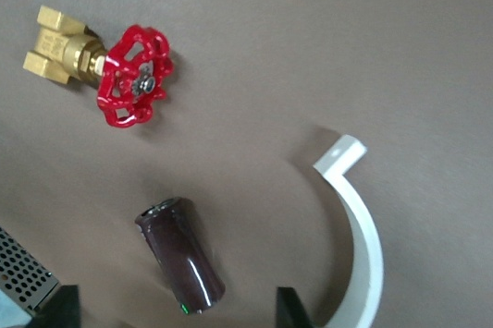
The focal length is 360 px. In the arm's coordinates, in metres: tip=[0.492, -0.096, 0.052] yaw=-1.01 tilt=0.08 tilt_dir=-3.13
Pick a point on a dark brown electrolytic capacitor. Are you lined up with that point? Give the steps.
Dark brown electrolytic capacitor: pixel (198, 288)
Spot straight below the gripper: (184, 273)
Gap right in the image ≈ 0.007 m
Gap up in the image ≈ -0.009 m
Image right, in the arm's axes = (cos(yaw), sin(yaw)) = (cos(-1.01), sin(-1.01)) = (0.532, -0.847)
Image up, in the arm's axes = (-sin(yaw), cos(yaw)) = (0.847, 0.532)
Move = gap right × image right + gap up × image up = 0.007 × (0.532, -0.847) + (-0.009) × (0.847, 0.532) = (-0.004, -0.011) m
New position = tip + move = (0.492, -0.096) + (-0.004, -0.011) = (0.488, -0.107) m
Length of the move = √((-0.004)² + (-0.011)²) = 0.012 m
Lined up (within 0.02 m)? 0.012 < 0.02, so yes
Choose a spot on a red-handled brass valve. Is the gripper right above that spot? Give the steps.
Red-handled brass valve: pixel (132, 71)
Spot straight below the gripper: (184, 273)
Gap right in the image ≈ -0.019 m
Gap up in the image ≈ 0.107 m
Image right, in the arm's axes = (cos(yaw), sin(yaw)) = (cos(-1.01), sin(-1.01)) = (0.532, -0.847)
Image up, in the arm's axes = (-sin(yaw), cos(yaw)) = (0.847, 0.532)
Move = gap right × image right + gap up × image up = -0.019 × (0.532, -0.847) + 0.107 × (0.847, 0.532) = (0.081, 0.073) m
New position = tip + move = (0.492, -0.096) + (0.081, 0.073) = (0.573, -0.023) m
Length of the move = √(0.081² + 0.073²) = 0.109 m
Lined up (within 0.02 m)? 0.109 ≥ 0.02, so no
